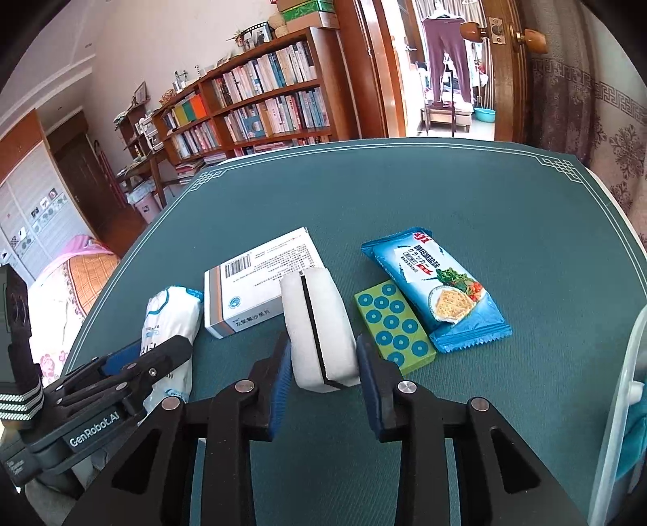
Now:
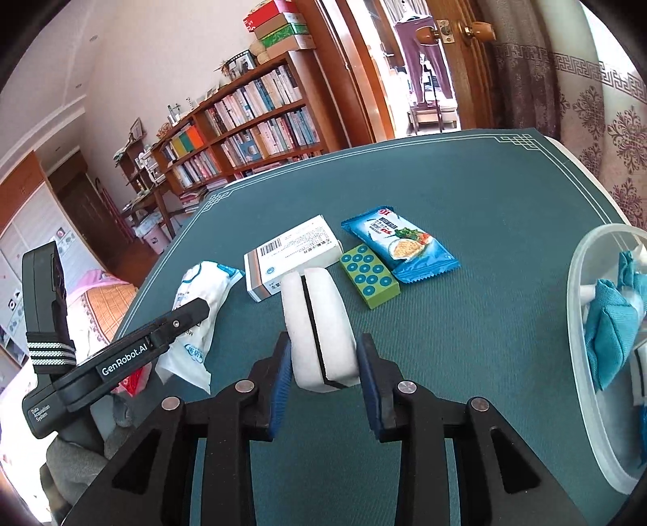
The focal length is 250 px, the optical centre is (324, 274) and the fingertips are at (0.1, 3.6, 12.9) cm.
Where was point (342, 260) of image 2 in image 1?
[360, 303]
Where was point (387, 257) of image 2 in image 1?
[427, 313]
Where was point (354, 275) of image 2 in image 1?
[376, 330]
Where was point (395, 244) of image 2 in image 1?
[437, 294]
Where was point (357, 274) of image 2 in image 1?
[380, 330]
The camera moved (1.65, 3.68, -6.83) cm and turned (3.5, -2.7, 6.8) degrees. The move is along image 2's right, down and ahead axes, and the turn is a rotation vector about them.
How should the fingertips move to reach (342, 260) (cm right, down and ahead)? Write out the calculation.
In image 1: (360, 303)
Lens distortion: small
Corrected for the turn = (360, 303) rotated by (-3.5, 2.7, -6.8) degrees = (377, 314)
Disparity in y = 314 - 260 = 54 px
Pixels from centre = 314 - 274 = 40 px
Depth = (focal length * move down - pixels from centre * move ahead) / disparity = (250 * 3.68 - 40 * (-6.83)) / 54 = (920 - (-273.2)) / 54 = 1193.2 / 54 = 22.1 cm
Right of the camera = (x - centre x) * depth / focal length = (342 - 324) * 22.1 / 250 = 1.6 cm
Down from the camera = (y - centre y) * depth / focal length = (260 - 274) * 22.1 / 250 = -1.2 cm
Offset = (right, down, depth) - fingertips = (1.6, -1.2, 22.1) - (0.1, 3.6, 12.9) = (1.5, -4.8, 9.2) cm
Between the fingers? no
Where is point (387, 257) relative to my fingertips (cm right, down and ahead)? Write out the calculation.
In image 1: (427, 313)
Lens distortion: small
Corrected for the turn = (427, 313) rotated by (-3.5, 2.7, -6.8) degrees = (447, 316)
Disparity in x = 447 - 387 = 60 px
Pixels from centre = 447 - 324 = 123 px
Depth = (focal length * move right - pixels from centre * move ahead) / disparity = (250 * 1.65 - 123 * (-6.83)) / 60 = (412.5 - (-840.09)) / 60 = 1252.59 / 60 = 20.9 cm
Right of the camera ~ 5.4 cm
Down from the camera ~ -1.4 cm
Offset = (right, down, depth) - fingertips = (5.4, -1.4, 20.9) - (0.1, 3.6, 12.9) = (5.3, -5.0, 8.0) cm
Between the fingers? no
